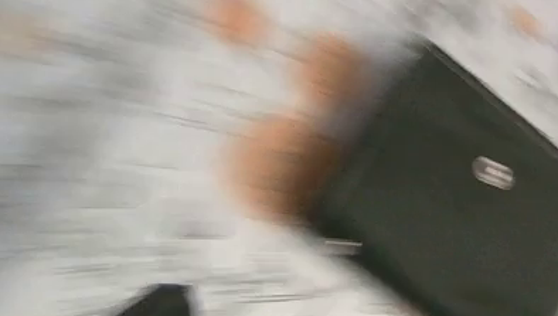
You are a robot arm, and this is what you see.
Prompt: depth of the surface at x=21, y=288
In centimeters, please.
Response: Its depth is about 18.4 centimeters.

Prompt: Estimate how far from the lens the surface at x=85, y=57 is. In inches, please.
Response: It's about 7.9 inches away.

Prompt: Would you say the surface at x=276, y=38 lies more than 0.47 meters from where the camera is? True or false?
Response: false

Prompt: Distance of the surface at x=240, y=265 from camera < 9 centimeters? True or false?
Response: false

